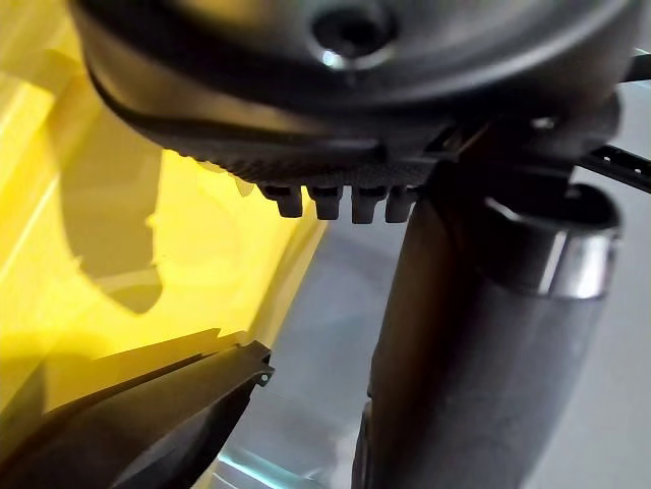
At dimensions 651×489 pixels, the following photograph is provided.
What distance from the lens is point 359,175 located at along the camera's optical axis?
66mm

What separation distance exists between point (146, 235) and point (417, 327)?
0.118m

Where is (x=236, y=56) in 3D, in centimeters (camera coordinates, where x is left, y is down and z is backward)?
(1.4, -2.8, -4.1)

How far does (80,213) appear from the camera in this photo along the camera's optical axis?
0.092m

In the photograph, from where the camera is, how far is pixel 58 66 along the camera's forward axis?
0.070 m

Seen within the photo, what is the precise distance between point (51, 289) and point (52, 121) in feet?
0.165

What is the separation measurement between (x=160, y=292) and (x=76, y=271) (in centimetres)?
5.2

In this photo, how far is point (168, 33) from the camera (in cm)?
4.0

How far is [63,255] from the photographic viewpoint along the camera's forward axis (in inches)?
3.61

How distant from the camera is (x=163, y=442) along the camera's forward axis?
0.119 m

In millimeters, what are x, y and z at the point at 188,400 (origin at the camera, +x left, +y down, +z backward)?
(73, 68, -148)

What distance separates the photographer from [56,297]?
95 mm

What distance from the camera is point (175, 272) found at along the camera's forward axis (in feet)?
0.510

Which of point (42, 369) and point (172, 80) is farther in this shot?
point (42, 369)

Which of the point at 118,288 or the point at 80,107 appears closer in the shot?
the point at 80,107

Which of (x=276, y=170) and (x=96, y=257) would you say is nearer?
(x=276, y=170)

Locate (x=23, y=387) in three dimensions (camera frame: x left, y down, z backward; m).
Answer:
(0.102, 0.041, -0.096)

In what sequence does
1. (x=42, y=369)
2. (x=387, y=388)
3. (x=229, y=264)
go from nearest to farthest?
(x=387, y=388) → (x=42, y=369) → (x=229, y=264)

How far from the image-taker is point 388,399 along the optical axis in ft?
0.211

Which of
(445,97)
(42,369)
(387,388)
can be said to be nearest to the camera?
(445,97)

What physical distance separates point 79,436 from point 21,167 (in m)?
0.085

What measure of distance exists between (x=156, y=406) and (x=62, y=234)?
0.078 meters

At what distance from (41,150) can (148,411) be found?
0.099 meters
